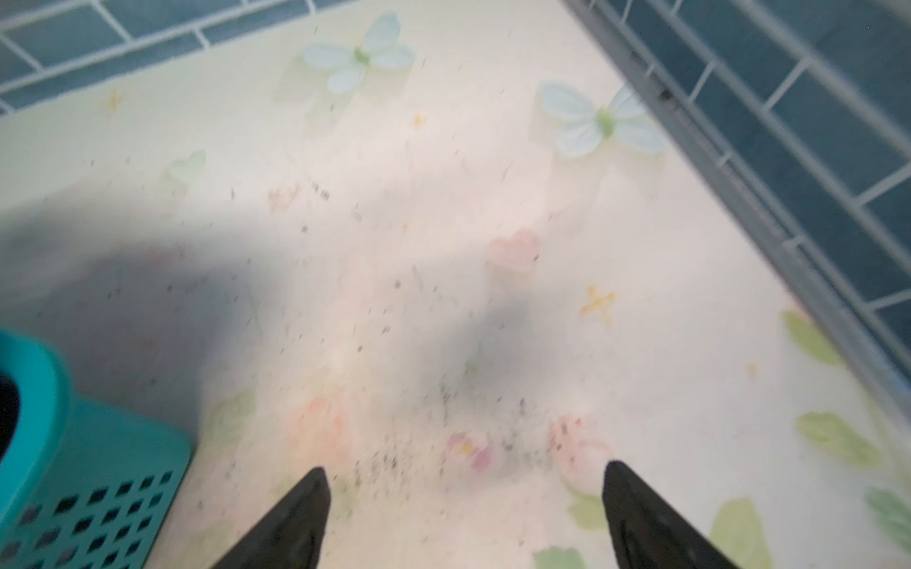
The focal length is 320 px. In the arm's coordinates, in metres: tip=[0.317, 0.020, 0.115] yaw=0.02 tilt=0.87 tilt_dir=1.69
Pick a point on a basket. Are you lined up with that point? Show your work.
Basket: at (88, 468)
Where the gripper would land if lowered vertically: (478, 456)
Error right in the image ≈ -0.167 m
Error up in the image ≈ -0.001 m
Image right, in the arm's axes = (cos(yaw), sin(yaw)) = (cos(0.02), sin(0.02)) = (1.000, 0.020)
Image up, in the arm's axes = (-sin(yaw), cos(yaw)) = (-0.020, 1.000)
Move = error right × image right + error up × image up = -0.167 × (1.000, 0.020) + (-0.001) × (-0.020, 1.000) = (-0.167, -0.004) m
Target = tip + move = (0.317, 0.020) + (-0.167, -0.004) = (0.150, 0.016) m
Length of the move = √((-0.167)² + (-0.004)²) = 0.167 m
Lined up (within 0.02 m)? 0.167 ≥ 0.02, so no
